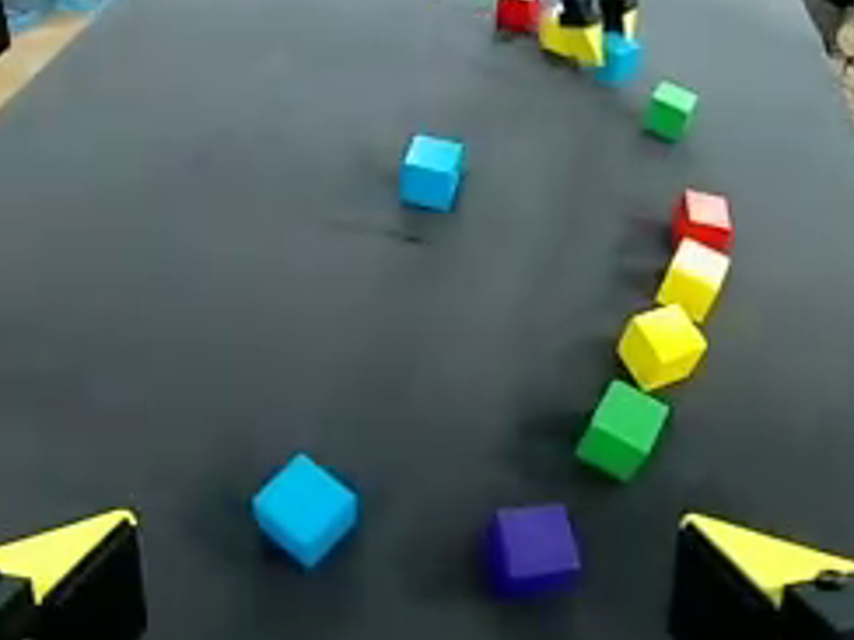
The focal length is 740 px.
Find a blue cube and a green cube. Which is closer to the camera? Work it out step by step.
Blue cube: at (306, 512), depth: about 27.9 cm
Green cube: at (624, 431), depth: about 31.5 cm
Comparison: 27.9 < 31.5
Answer: blue cube
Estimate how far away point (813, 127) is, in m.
0.561
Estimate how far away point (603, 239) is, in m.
0.442
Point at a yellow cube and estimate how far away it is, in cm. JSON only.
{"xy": [663, 344], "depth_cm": 35.1}
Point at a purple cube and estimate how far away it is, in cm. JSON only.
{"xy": [530, 540], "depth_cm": 27.6}
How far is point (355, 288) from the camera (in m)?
0.401
